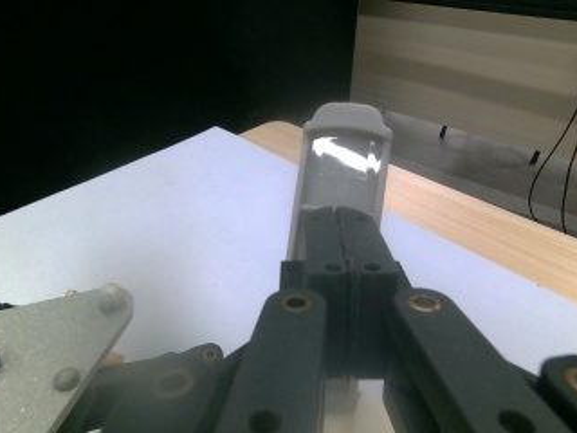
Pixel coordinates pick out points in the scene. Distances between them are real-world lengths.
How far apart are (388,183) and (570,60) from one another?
3.325 ft

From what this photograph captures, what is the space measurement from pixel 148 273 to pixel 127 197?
11.9 centimetres

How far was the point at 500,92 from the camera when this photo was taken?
1226mm

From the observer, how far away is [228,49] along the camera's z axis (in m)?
0.850

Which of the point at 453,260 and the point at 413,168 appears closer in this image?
the point at 453,260

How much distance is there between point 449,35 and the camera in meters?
1.241

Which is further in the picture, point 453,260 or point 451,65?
point 451,65

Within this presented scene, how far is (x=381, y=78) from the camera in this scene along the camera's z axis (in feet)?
4.875

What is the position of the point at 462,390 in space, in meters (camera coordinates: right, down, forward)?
(0.022, 0.022, 0.049)

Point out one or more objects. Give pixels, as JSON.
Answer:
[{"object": "thin grey slab", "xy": [339, 157]}]

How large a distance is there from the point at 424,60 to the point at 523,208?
64.0 cm

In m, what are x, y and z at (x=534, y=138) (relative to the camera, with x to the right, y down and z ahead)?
(0.790, -0.252, 1.225)

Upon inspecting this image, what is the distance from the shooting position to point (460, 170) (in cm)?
161.6

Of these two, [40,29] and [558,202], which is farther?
[558,202]

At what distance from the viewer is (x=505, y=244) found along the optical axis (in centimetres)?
34.0

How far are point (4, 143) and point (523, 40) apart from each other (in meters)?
1.290

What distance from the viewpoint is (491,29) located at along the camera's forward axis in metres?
1.153

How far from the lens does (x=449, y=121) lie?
4.572ft
